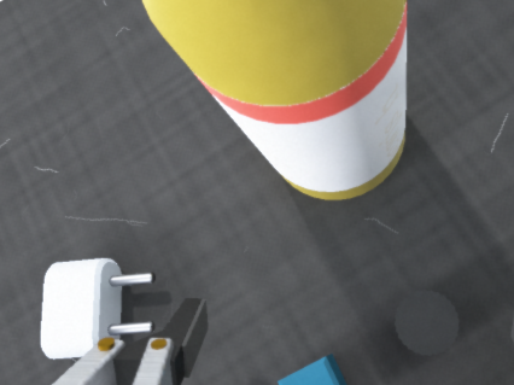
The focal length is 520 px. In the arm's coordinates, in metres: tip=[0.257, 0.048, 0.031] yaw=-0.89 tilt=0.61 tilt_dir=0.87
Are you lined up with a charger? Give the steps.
Charger: pixel (86, 305)
Where the gripper would land, going straight down: (365, 317)
Error right in the image ≈ -0.105 m
Error up in the image ≈ 0.002 m
Image right, in the arm's axes = (cos(yaw), sin(yaw)) = (cos(-0.89), sin(-0.89)) = (0.629, -0.777)
Image up, in the arm's axes = (-sin(yaw), cos(yaw)) = (0.777, 0.629)
Move = error right × image right + error up × image up = -0.105 × (0.629, -0.777) + 0.002 × (0.777, 0.629) = (-0.064, 0.083) m
New position = tip + move = (0.257, 0.048) + (-0.064, 0.083) = (0.193, 0.131) m
Distance to move = √((-0.064)² + 0.083²) = 0.105 m
Lined up (within 0.02 m)? 0.105 ≥ 0.02, so no
